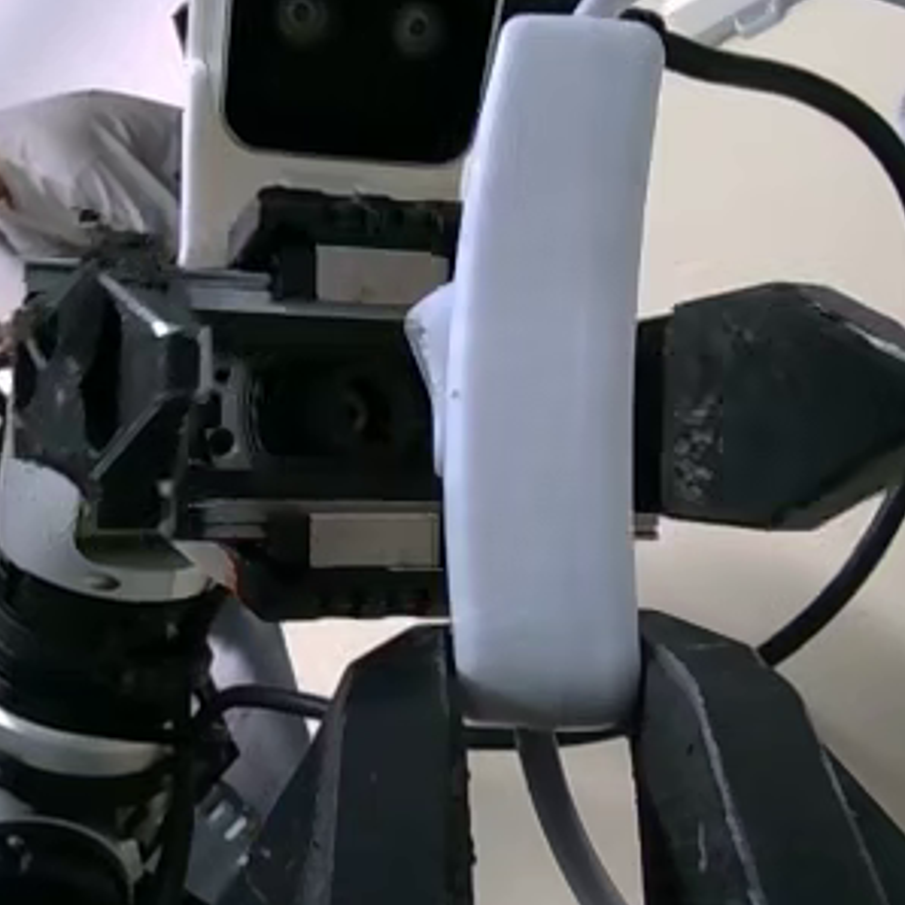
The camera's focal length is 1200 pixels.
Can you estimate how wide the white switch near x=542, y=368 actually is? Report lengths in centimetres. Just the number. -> 1.4
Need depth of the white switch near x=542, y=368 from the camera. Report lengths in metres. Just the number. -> 0.087
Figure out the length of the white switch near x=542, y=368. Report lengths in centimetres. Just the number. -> 5.3
